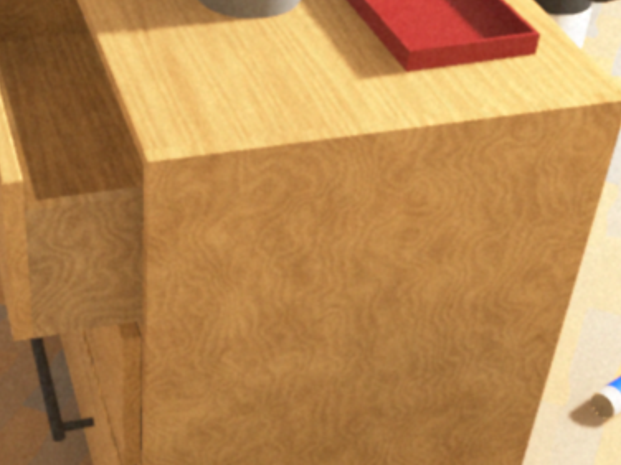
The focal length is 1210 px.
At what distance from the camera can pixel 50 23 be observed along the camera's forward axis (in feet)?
3.331

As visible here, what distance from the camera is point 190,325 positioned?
753 millimetres

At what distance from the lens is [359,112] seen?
28.42 inches

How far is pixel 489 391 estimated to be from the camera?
89.6 cm

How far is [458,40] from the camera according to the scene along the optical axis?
0.794m

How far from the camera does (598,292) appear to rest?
1272 millimetres

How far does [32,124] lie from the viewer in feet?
3.009

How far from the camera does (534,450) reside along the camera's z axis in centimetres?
109.4
